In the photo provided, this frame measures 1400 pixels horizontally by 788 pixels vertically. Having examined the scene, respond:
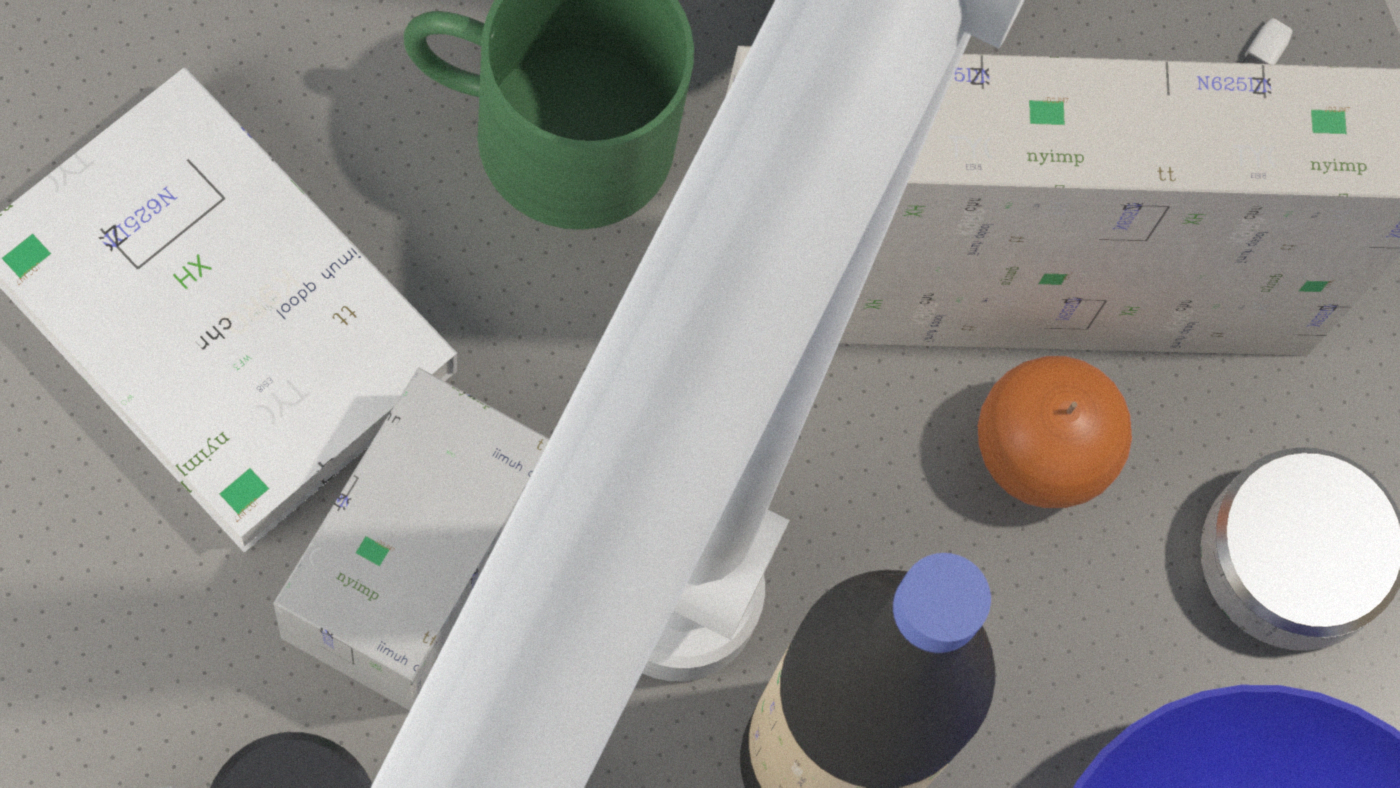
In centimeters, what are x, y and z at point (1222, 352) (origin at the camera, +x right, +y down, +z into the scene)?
(23.6, -1.9, 132.1)

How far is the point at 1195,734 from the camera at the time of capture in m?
1.24

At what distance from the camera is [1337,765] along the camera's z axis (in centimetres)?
124.5

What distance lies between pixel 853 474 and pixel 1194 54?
0.870 feet

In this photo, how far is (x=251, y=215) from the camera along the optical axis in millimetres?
1274

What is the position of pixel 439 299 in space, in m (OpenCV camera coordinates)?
(-0.116, -0.042, 1.298)

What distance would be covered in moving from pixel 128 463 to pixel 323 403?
91mm

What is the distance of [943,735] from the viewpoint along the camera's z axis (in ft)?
3.45

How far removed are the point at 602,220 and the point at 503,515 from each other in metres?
0.17

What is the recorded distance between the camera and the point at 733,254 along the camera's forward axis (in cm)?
63.7

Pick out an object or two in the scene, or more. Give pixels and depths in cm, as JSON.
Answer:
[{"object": "book", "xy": [214, 307], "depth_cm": 126.0}, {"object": "plug", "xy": [1268, 43], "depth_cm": 136.3}]

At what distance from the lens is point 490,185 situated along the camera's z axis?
1.32 m

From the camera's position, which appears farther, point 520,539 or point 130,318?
point 130,318

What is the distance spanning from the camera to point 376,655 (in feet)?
3.87

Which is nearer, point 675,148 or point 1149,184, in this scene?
point 1149,184

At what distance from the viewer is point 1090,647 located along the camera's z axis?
50.26 inches

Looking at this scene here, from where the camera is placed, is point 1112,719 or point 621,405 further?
point 1112,719

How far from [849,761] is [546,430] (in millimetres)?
278
